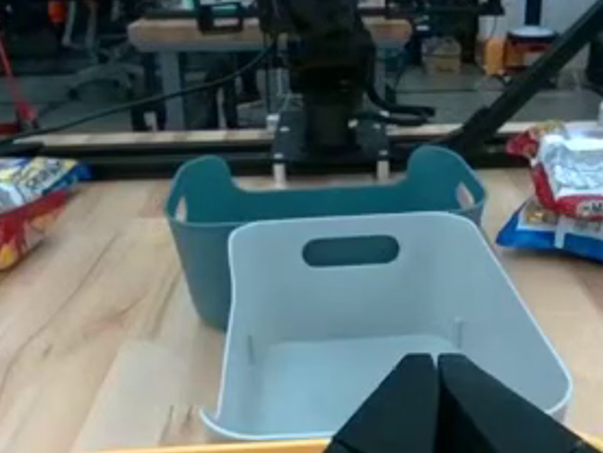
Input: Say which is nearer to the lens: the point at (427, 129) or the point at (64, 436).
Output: the point at (64, 436)
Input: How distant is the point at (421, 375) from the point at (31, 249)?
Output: 562 mm
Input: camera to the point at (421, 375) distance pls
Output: 94 mm
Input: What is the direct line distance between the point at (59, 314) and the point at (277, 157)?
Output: 305 mm
